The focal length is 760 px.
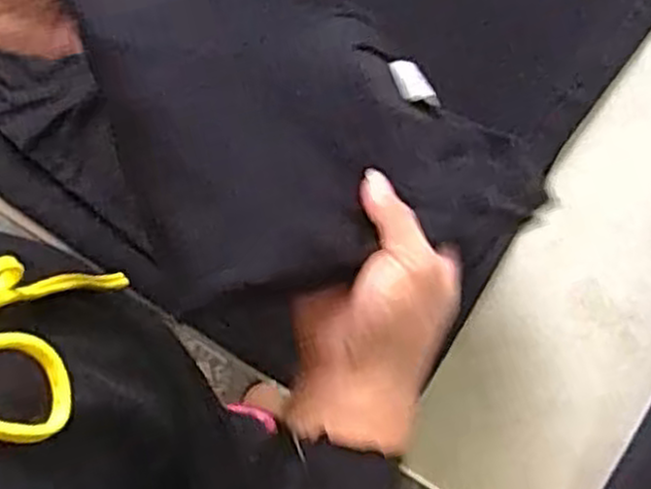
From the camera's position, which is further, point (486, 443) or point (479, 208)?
point (486, 443)

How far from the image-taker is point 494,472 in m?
0.56

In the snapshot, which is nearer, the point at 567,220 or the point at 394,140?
the point at 394,140

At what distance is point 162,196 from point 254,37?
0.389 feet

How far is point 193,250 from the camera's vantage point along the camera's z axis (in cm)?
33.4

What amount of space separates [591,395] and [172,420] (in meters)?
0.31

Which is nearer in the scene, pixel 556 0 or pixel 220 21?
pixel 220 21

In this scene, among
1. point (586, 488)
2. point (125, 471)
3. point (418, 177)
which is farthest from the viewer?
point (586, 488)

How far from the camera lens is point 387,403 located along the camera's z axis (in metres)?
0.38

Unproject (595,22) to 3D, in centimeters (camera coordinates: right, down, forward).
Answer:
(21.8, -17.9, 58.8)

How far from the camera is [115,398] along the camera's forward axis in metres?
0.38

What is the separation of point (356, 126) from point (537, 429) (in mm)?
280

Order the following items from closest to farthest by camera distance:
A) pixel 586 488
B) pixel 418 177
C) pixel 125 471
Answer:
pixel 125 471
pixel 418 177
pixel 586 488

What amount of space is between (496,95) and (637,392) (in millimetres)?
243

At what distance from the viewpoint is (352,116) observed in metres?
0.43

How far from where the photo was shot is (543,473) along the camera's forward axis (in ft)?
1.83

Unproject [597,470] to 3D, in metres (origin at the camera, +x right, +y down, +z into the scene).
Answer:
(0.192, 0.156, 0.552)

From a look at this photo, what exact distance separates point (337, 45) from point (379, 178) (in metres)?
0.09

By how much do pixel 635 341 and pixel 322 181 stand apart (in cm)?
31.3

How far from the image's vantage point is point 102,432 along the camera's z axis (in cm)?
36.5

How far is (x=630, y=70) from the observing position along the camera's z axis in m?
0.59

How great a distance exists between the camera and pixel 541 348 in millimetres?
576

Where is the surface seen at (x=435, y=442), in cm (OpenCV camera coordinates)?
(8.1, 14.2, 57.5)
